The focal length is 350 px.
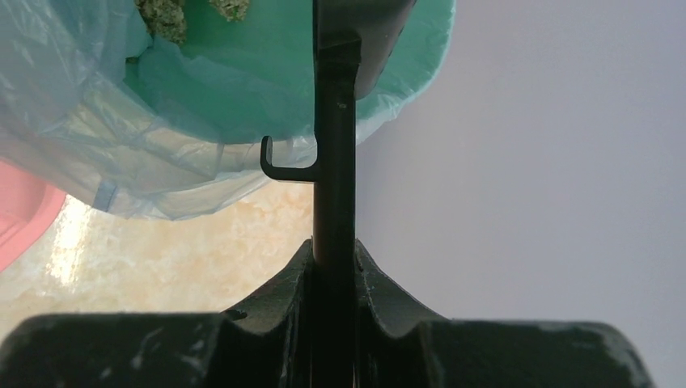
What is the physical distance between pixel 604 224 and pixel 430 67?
1.052 feet

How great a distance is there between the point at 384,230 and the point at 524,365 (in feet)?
1.762

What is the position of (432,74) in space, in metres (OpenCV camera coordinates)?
(0.053, -0.072, 0.207)

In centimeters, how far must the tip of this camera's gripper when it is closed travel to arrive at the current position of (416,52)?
13.6

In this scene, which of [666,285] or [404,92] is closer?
[404,92]

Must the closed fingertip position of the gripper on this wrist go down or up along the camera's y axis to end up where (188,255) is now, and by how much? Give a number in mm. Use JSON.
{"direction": "down", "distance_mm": 47}

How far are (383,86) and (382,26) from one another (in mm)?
105

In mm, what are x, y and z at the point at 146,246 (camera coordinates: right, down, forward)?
(-202, 51, 358)

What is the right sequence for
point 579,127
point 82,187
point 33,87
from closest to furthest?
point 33,87
point 82,187
point 579,127

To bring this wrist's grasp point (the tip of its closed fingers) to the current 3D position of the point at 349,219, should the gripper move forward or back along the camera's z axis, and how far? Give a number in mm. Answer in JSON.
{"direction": "back", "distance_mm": 43}

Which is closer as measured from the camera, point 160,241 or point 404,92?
point 404,92

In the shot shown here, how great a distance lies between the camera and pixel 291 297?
0.279 feet

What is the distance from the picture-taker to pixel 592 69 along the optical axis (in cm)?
41.6

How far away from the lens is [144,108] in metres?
0.095

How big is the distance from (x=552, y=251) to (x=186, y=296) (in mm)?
436

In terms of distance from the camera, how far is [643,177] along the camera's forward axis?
373 mm

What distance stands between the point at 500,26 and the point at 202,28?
405 millimetres

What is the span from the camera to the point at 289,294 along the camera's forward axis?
0.087 meters

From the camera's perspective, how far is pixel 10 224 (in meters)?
0.203

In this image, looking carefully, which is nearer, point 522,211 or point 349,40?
point 349,40

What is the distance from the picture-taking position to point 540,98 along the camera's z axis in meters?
0.447

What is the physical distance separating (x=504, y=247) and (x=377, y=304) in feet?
1.388

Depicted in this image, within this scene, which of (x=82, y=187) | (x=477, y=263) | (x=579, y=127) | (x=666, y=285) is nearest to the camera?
(x=82, y=187)

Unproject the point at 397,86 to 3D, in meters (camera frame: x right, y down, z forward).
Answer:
(0.030, -0.061, 0.194)

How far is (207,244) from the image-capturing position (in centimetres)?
41.0

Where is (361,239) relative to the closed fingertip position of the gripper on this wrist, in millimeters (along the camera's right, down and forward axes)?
(34, 52, 441)

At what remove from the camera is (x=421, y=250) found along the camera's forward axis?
52.3 centimetres
